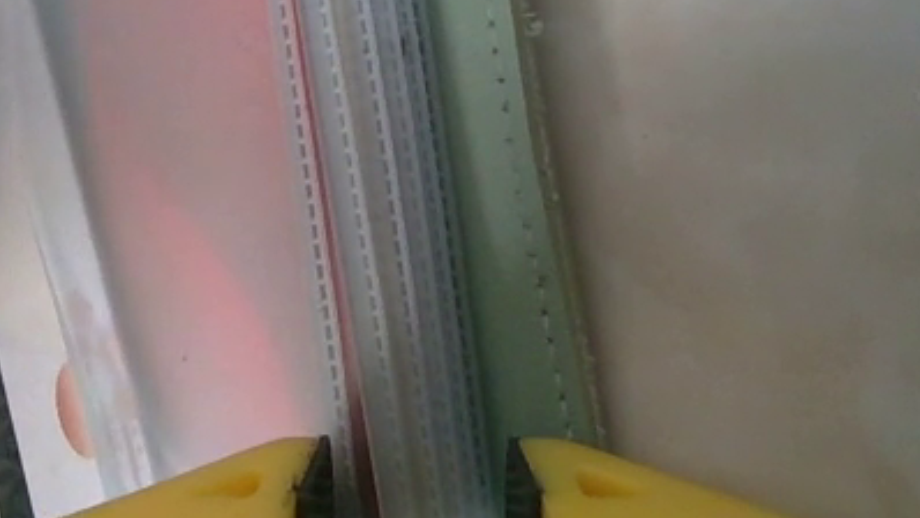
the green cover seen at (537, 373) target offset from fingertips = Right: 0.012 meters; up: 0.009 meters; forward: 0.006 meters
